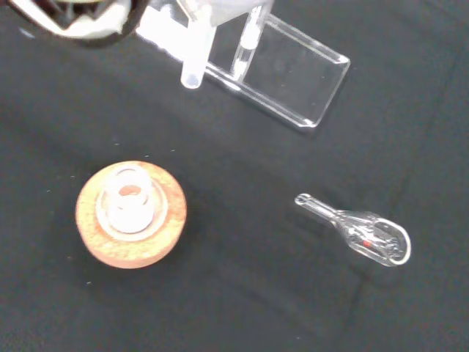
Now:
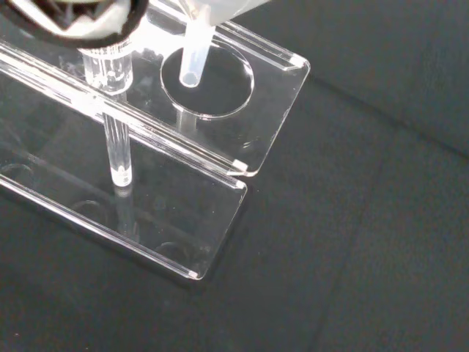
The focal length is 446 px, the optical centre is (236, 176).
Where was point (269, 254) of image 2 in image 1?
[368, 116]
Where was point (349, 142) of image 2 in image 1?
[433, 37]
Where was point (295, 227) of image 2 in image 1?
[390, 98]
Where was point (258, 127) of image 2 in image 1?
out of view
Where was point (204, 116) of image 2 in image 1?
out of view
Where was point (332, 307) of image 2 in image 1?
[420, 161]
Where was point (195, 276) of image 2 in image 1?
[309, 123]
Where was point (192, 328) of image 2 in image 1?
[308, 162]
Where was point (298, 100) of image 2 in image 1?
out of view
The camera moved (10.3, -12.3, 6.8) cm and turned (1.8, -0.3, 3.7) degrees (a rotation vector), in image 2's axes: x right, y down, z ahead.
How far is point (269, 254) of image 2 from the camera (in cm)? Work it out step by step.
Same point in image 1: (368, 116)
Lens distortion: small
Corrected for the turn = (368, 116) rotated by (-1.8, 0.3, -3.7) degrees = (366, 122)
Parallax in y = 122 - 254 = -132 px
Pixels from centre = 122 - 176 = -54 px
Depth = (focal length × move down - pixels from centre × move ahead) / parallax = (446 × (-12.3) - (-54) × 6.8) / (-132) = (-5485.8 - (-367.2)) / (-132) = -5118.6 / (-132) = 38.8 cm
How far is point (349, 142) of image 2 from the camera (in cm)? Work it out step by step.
Same point in image 1: (433, 37)
Lens distortion: small
Corrected for the turn = (433, 37) rotated by (-1.8, 0.3, -3.7) degrees = (425, 40)
Parallax in y = 40 - 142 = -102 px
Pixels from centre = 40 - 176 = -136 px
Depth = (focal length × move down - pixels from centre × move ahead) / parallax = (446 × (-12.3) - (-136) × 6.8) / (-102) = (-5485.8 - (-924.8)) / (-102) = -4561 / (-102) = 44.7 cm
